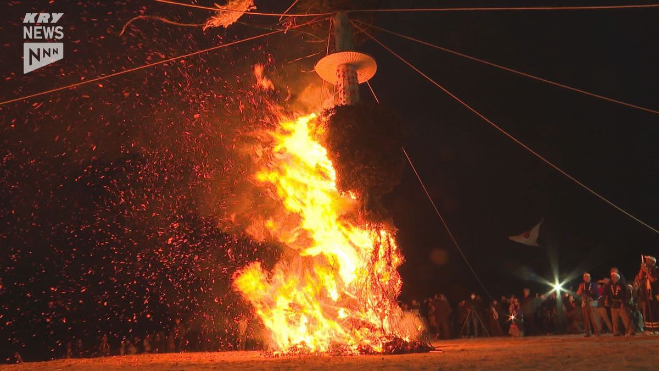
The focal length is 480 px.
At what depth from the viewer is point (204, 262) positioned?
55.7ft

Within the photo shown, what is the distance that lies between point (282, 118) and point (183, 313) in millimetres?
10790

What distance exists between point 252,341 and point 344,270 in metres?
6.74

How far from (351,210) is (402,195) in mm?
19775

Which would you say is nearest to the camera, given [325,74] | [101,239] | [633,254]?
[325,74]

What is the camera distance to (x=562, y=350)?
9352 millimetres

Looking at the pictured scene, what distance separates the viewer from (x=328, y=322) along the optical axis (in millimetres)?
10586

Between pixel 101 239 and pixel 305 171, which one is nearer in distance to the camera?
pixel 305 171

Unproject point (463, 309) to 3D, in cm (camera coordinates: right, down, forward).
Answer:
(545, 504, 1977)

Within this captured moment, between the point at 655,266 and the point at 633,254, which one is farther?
the point at 633,254

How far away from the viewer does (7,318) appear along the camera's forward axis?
57.5 ft

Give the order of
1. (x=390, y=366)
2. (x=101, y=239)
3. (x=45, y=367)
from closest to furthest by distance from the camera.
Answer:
(x=390, y=366) → (x=45, y=367) → (x=101, y=239)

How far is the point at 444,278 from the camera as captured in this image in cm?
3039

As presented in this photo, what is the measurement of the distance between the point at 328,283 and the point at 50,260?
10.6m

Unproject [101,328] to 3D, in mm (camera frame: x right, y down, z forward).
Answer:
(-8688, 5450, 18500)

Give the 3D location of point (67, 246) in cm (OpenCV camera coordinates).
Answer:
(-876, 204, 1622)

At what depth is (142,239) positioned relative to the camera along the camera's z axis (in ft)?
49.8

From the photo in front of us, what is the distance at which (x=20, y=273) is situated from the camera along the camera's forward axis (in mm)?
17094

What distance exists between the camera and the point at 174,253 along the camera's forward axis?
17172 millimetres

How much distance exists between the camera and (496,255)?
1198 inches

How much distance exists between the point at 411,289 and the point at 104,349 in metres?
18.0

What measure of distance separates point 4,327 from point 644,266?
68.1 feet

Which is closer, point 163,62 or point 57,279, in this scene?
point 163,62
